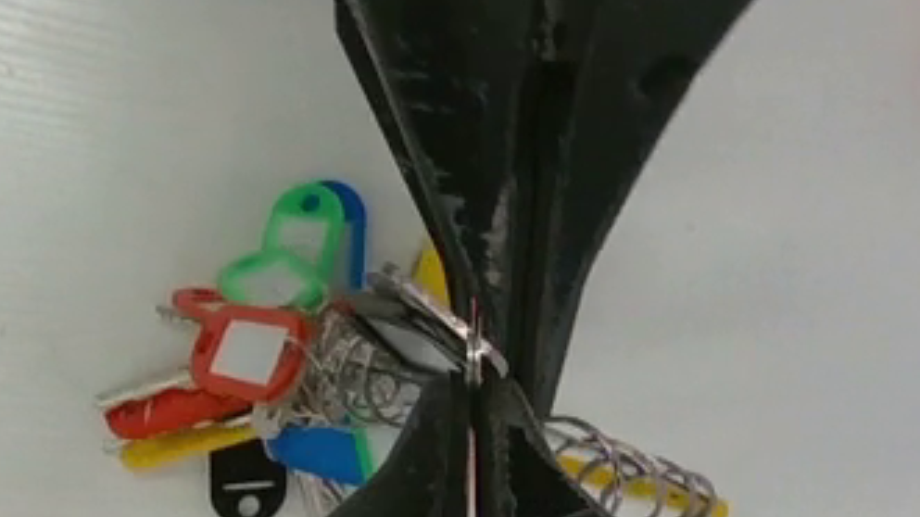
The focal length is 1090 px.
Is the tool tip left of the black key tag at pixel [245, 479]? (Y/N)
N.

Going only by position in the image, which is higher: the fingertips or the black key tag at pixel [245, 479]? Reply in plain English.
The fingertips are higher in the image.

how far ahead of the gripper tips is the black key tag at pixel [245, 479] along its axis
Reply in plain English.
Counting only the direction the gripper points, the black key tag at pixel [245, 479] is ahead of the jaw tips by 6.9 cm.

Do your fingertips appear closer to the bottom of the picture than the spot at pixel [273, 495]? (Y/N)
N.

